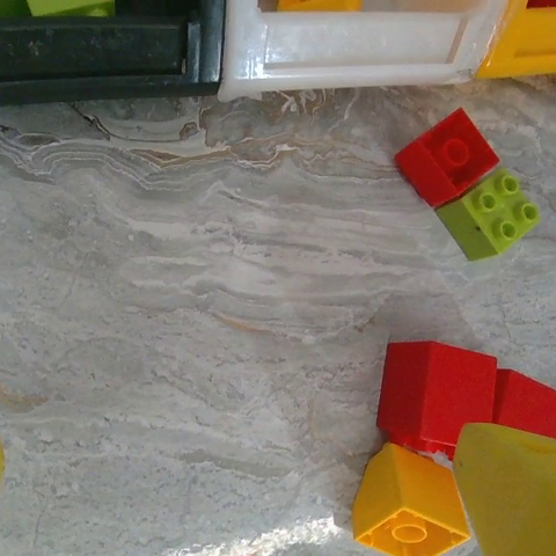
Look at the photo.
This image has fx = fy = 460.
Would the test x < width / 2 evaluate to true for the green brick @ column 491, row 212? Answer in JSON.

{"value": "no"}

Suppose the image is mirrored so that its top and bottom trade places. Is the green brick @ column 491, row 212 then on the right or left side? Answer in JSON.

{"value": "right"}

